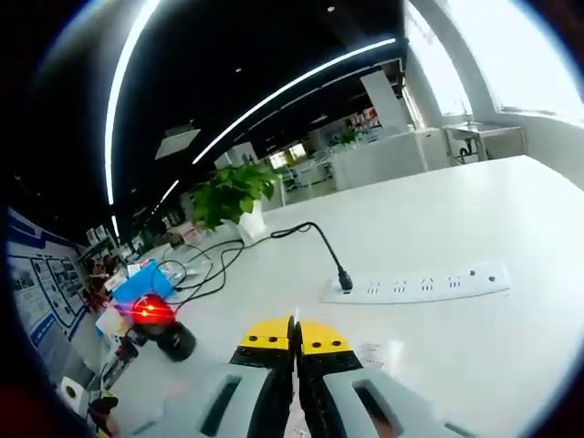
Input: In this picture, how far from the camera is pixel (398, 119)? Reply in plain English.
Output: About 3.88m.
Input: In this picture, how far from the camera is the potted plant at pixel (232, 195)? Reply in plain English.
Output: About 0.63m.
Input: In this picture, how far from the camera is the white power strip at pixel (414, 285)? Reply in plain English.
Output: About 0.24m.
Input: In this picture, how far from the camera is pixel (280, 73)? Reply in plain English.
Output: About 2.61m.
